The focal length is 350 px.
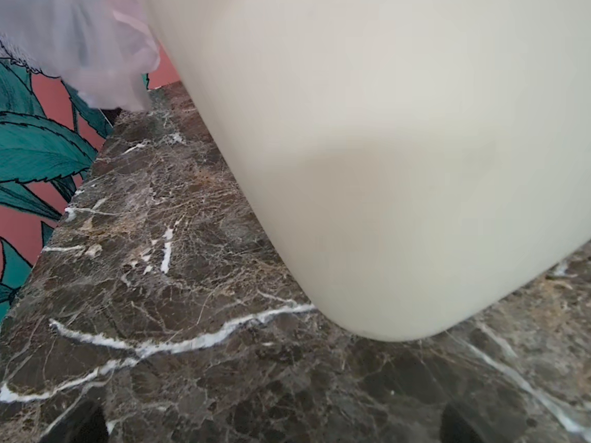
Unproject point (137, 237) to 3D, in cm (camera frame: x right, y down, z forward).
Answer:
(-12.6, 1.1, 26.7)

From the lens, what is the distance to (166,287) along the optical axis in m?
0.227

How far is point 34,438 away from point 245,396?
0.126 m

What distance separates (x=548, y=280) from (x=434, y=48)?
0.145m

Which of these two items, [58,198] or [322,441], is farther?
[58,198]

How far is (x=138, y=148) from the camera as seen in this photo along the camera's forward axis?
1.145ft

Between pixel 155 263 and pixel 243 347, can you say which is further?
pixel 155 263

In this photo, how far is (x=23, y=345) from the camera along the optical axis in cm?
22.9

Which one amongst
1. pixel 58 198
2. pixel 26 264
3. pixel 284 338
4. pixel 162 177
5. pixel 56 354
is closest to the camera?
pixel 284 338

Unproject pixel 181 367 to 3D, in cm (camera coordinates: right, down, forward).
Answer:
(-6.4, 7.5, 18.9)

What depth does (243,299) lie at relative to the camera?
20.6cm

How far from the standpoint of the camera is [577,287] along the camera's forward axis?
0.165 m

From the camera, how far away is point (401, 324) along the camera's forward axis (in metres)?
0.147

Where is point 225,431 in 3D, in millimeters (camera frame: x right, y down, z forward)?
(-34, 93, 163)

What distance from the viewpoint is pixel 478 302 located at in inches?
5.96

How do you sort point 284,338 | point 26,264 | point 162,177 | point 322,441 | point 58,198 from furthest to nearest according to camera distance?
point 58,198
point 26,264
point 162,177
point 284,338
point 322,441

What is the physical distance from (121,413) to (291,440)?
0.314 feet

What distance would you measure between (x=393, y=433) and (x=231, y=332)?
0.093 metres

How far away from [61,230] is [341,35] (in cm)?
32.1

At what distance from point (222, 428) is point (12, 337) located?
184mm

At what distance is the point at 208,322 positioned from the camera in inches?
7.97

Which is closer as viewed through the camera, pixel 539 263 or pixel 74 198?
pixel 539 263

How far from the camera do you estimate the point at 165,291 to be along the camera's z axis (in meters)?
0.225
